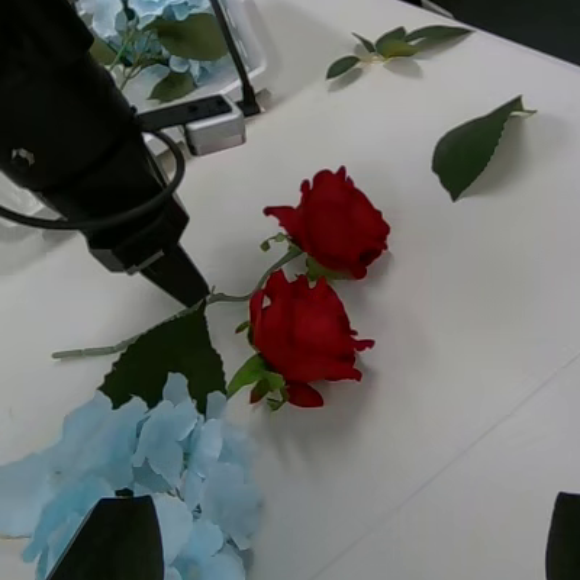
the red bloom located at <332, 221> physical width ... 77mm
